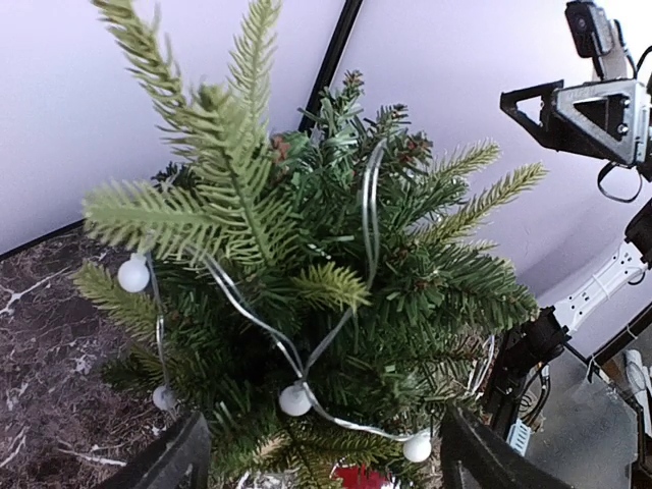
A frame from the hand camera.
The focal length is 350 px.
- the white ball at pixel x=132, y=272 lateral position vs fingertips: 8.8 cm left
- tool tip to the white ball at pixel x=132, y=272 along axis: 6.6 cm
- wrist-cam vertical offset from the gripper's centerline to the white ball at pixel x=132, y=272: 1.6 cm up
